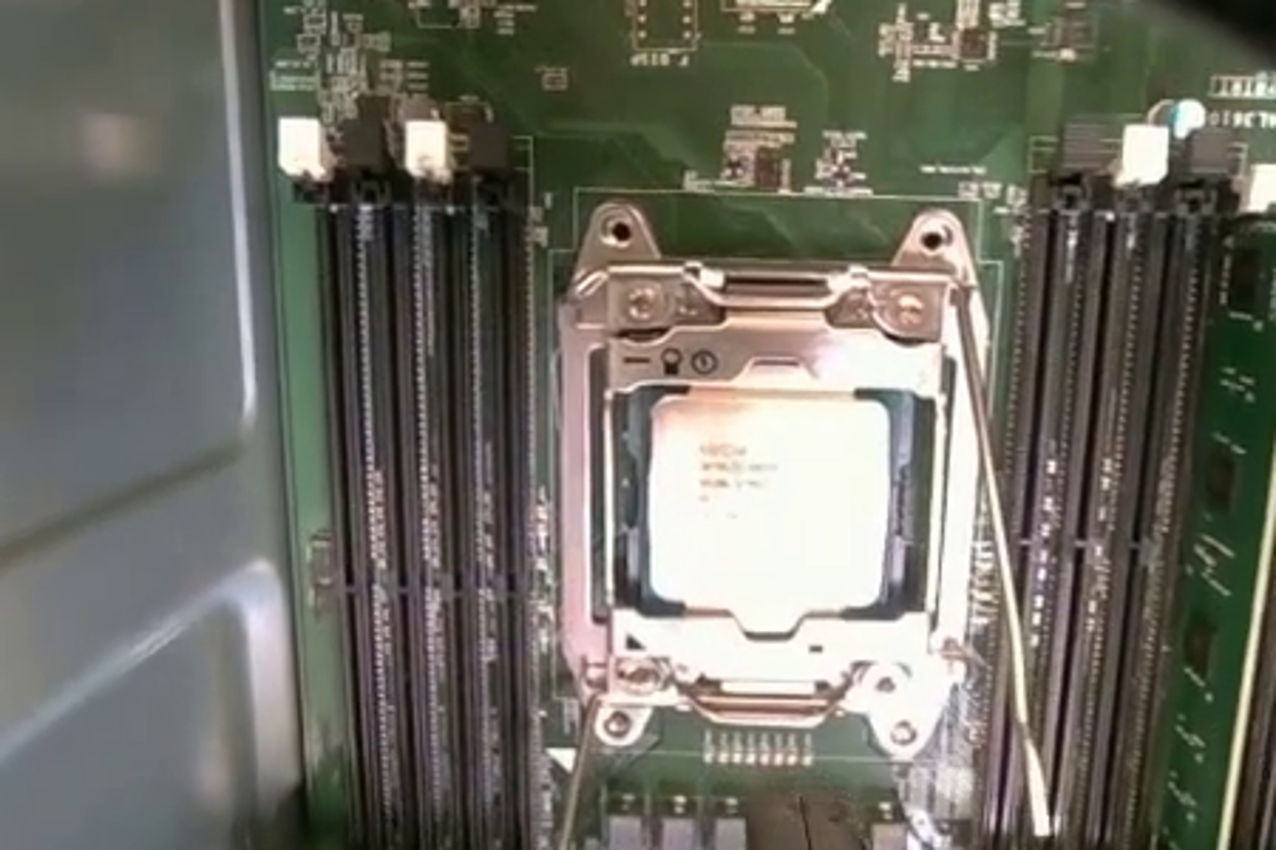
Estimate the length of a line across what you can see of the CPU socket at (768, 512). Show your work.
Actual size ≈ 8.6 cm
Edges: (765, 727), (773, 262)
Apparent size = √((773 − 765)² + (727 − 262)²) = 465 px
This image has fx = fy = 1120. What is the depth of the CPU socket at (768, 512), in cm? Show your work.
Distance = focal length × actual size / apparent size = 1120 × 8.6 / 465 = 20.7 cm
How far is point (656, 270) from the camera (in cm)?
19.4
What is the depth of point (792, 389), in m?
0.195
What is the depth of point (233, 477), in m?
0.194
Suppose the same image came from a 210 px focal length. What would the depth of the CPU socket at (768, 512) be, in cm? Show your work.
Distance = focal length × actual size / apparent size = 210 × 8.6 / 465 = 3.9 cm
